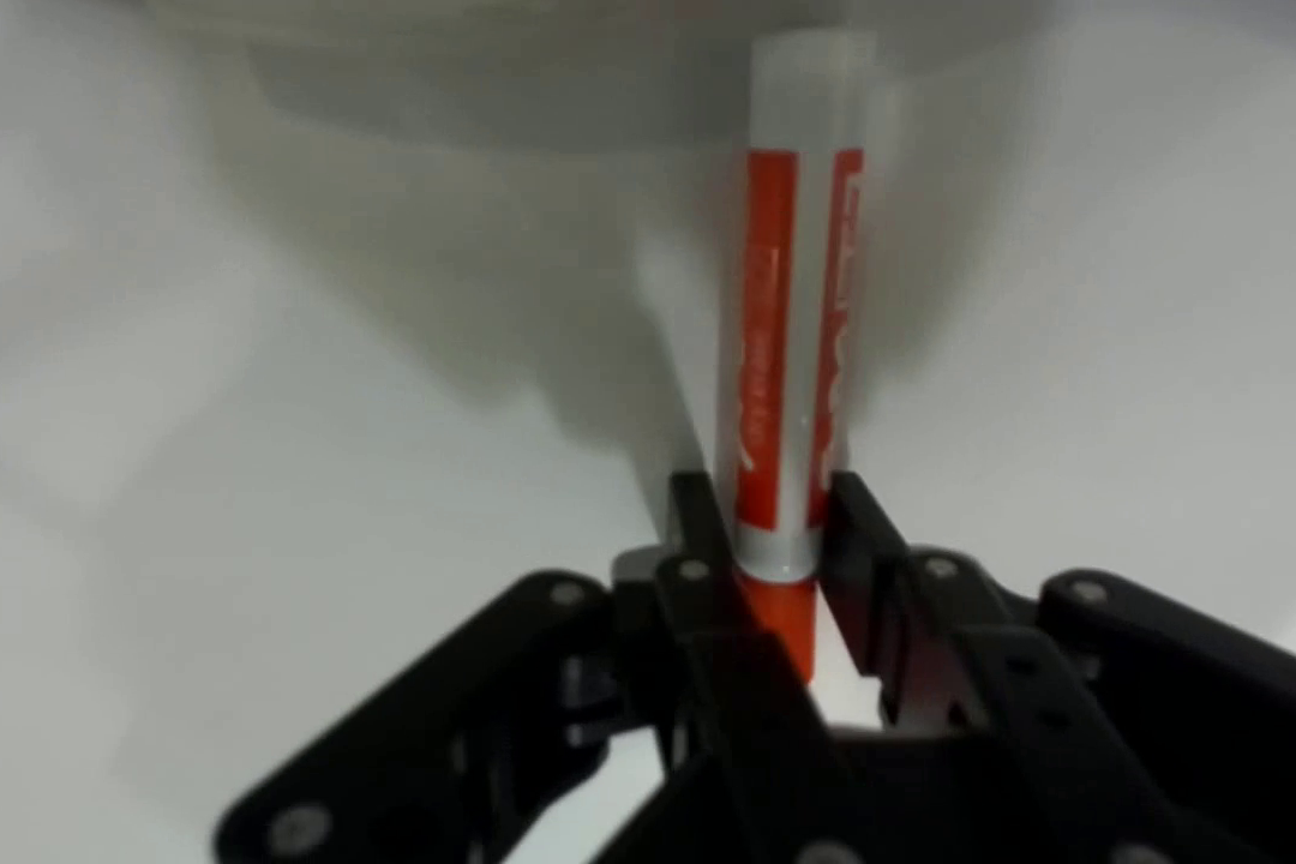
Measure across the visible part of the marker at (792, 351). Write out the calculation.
Real size ≈ 1.8 cm
Edges: (743, 348), (847, 356)
Size in the image = √((847 − 743)² + (356 − 348)²) = 104 px
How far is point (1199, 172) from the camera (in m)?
0.153
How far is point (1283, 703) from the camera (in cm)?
9.7
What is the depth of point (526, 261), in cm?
15.1
